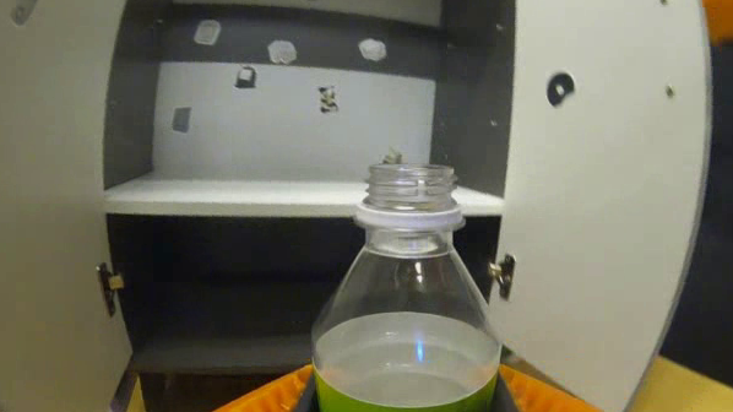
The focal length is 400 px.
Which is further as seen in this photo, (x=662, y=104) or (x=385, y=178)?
(x=662, y=104)

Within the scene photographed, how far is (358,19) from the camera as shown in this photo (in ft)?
2.038

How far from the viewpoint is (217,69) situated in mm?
568

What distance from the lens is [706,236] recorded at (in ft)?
2.389

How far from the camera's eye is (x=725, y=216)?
2.354 ft

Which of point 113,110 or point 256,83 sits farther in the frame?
point 256,83

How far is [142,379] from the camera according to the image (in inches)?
16.10

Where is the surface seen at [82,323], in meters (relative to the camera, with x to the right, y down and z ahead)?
(-0.242, 0.111, 0.253)

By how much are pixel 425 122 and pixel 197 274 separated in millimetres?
500

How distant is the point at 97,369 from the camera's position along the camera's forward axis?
0.260 meters

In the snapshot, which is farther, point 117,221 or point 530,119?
point 530,119

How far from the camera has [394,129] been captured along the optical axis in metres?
0.679

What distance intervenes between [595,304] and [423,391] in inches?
11.25

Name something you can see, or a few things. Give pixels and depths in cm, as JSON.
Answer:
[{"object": "cabinet", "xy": [310, 71], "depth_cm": 61.5}, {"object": "bottle", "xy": [407, 366], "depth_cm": 10.1}]

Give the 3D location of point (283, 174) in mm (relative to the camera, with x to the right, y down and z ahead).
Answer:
(-137, -58, 636)

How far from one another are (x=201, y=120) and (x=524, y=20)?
49.9 centimetres

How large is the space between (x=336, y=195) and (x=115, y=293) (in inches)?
11.17

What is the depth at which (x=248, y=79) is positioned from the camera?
0.587 metres
